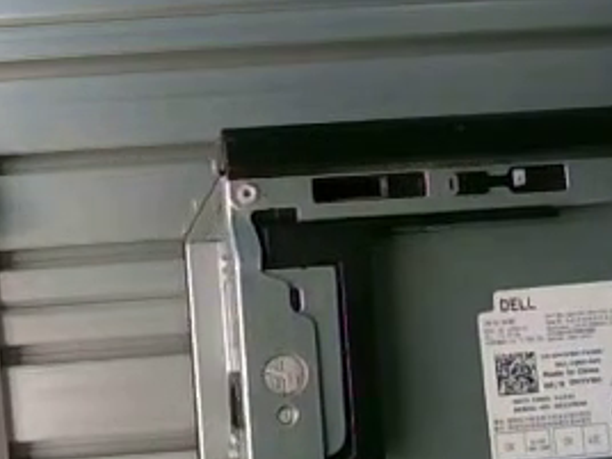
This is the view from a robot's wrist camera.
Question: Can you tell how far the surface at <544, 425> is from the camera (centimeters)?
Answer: 23

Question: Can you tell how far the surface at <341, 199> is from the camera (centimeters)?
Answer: 21

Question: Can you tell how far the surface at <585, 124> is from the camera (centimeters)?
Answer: 23

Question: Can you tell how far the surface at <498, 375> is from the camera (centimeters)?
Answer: 23

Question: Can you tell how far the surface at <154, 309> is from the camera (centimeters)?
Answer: 37

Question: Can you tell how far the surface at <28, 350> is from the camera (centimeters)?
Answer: 35

